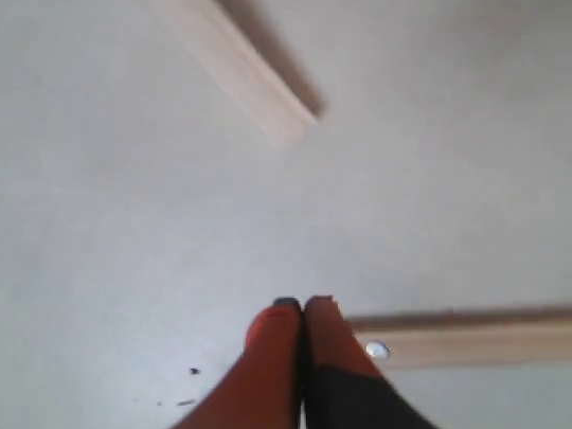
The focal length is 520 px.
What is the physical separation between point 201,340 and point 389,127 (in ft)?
0.38

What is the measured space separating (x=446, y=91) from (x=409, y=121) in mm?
15

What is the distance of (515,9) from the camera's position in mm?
162

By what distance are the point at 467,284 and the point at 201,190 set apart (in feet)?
0.35

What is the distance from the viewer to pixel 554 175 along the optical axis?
6.89 inches

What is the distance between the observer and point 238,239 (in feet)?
0.67

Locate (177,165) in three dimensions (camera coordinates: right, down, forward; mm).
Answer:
(-41, -19, 198)

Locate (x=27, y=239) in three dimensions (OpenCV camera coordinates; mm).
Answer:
(-106, 10, 219)

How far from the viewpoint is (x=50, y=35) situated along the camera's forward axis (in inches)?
7.58

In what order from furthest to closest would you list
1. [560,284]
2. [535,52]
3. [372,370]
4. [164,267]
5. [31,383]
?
[31,383] → [164,267] → [560,284] → [535,52] → [372,370]

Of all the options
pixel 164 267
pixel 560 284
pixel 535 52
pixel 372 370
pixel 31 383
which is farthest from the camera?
pixel 31 383

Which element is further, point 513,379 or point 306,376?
point 513,379

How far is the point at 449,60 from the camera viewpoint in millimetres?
170

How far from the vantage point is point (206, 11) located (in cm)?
17.9

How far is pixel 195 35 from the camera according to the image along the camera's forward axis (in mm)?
183

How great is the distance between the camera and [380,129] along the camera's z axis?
18.1 centimetres

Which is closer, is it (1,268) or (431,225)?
(431,225)

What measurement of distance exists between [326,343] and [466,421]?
146 millimetres

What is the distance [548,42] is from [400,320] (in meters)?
0.11

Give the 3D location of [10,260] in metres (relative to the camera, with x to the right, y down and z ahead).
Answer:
(-0.115, 0.019, 0.224)

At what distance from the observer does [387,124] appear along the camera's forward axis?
0.590 ft

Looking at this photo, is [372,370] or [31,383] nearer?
[372,370]

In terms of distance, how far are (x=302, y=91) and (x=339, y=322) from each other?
10.2 cm
